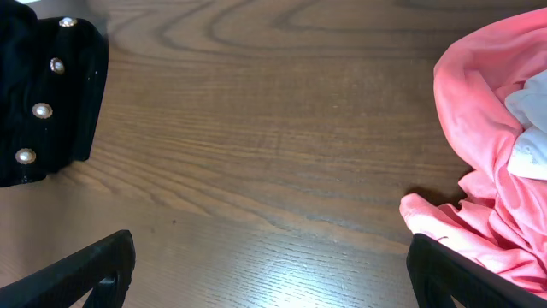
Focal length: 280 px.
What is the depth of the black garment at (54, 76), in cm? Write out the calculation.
True size ≈ 24.3 cm
Edges: (54, 18), (54, 172)
Size in the image = 172 - 18 = 154 px
Distance from the camera = focal length * true size / size in the image = 280 * 24.3 / 154 = 44.2 cm
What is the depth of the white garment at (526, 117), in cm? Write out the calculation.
True size ≈ 7.2 cm
Edges: (526, 82), (526, 177)
Size in the image = 177 - 82 = 95 px
Distance from the camera = focal length * true size / size in the image = 280 * 7.2 / 95 = 21.2 cm
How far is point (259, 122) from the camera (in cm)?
33.0
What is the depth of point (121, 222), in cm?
40.0
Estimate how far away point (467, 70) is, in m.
0.234
